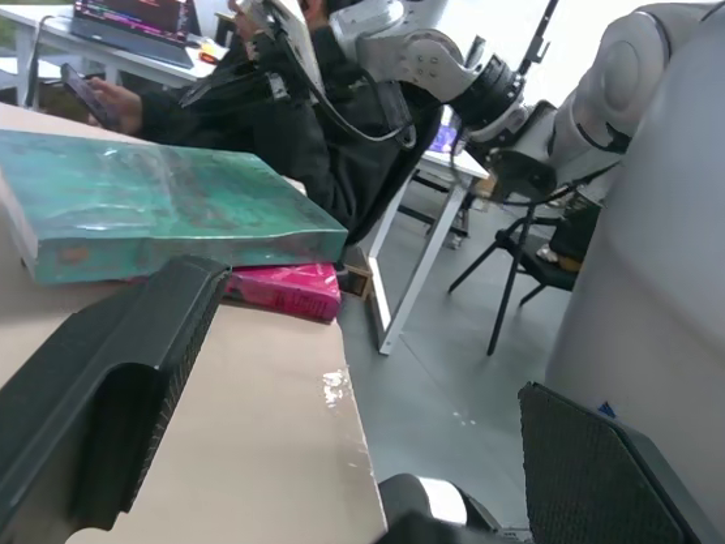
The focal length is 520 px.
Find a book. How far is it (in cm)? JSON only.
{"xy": [103, 209], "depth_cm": 33.0}
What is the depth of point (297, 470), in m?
0.272
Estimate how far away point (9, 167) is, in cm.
33.7
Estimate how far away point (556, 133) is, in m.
0.418
